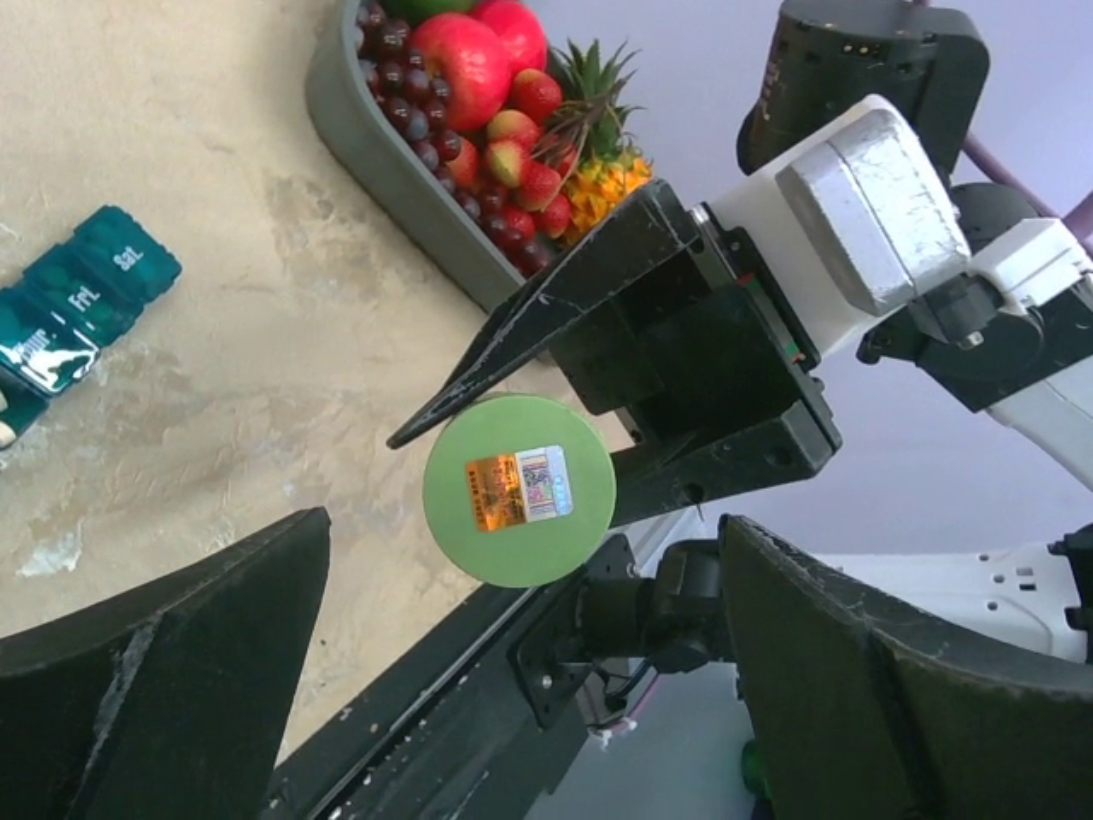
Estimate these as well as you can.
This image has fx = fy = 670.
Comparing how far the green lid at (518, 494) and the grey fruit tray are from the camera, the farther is the grey fruit tray.
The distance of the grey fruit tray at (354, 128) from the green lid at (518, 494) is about 0.320m.
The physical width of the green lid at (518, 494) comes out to 0.049m.
